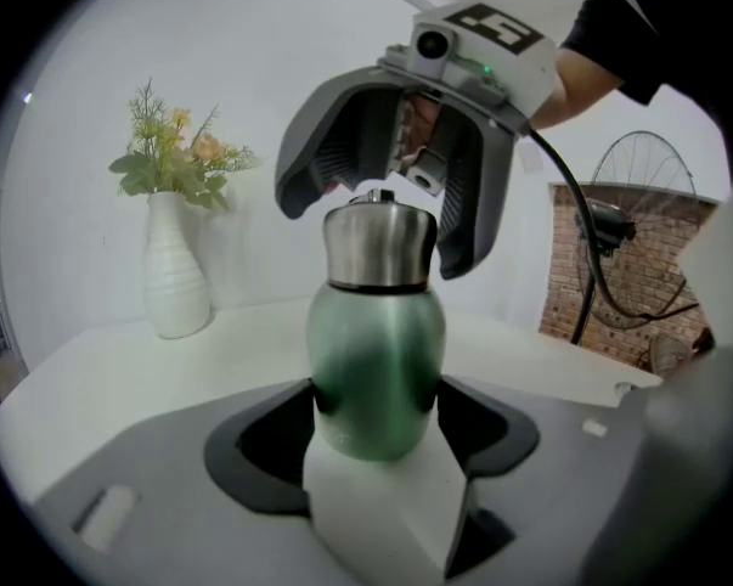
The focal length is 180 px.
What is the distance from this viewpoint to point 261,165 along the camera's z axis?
286 mm

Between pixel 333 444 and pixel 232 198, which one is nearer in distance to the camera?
pixel 333 444

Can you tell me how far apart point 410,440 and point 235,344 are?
0.24m

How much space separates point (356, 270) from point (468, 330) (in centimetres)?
26.8

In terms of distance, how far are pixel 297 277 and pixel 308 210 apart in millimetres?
144

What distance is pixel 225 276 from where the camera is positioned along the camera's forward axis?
30.7 cm

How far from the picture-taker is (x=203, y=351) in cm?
18.6

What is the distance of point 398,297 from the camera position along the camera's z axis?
0.09 m

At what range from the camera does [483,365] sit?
194mm

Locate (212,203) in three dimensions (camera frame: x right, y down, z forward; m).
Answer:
(-0.265, -0.153, 0.242)

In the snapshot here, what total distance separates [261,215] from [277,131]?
0.18 meters

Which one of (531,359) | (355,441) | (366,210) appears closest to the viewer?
(366,210)

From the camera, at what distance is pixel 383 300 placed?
0.278 ft

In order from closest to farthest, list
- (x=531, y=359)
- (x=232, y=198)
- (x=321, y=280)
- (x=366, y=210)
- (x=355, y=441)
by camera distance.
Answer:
1. (x=366, y=210)
2. (x=355, y=441)
3. (x=531, y=359)
4. (x=232, y=198)
5. (x=321, y=280)

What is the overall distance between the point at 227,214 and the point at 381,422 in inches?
15.61

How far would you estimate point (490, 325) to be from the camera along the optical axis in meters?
0.29

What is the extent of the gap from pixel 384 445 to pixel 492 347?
8.56 inches

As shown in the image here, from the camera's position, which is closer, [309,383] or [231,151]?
[309,383]

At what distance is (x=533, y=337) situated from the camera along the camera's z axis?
24.3cm

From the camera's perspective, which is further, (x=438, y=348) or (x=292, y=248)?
(x=292, y=248)

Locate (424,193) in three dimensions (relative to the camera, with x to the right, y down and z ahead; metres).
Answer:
(0.173, -0.297, 0.494)

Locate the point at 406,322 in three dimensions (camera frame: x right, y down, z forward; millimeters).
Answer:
(19, 14, 86)

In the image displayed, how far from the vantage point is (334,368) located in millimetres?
93
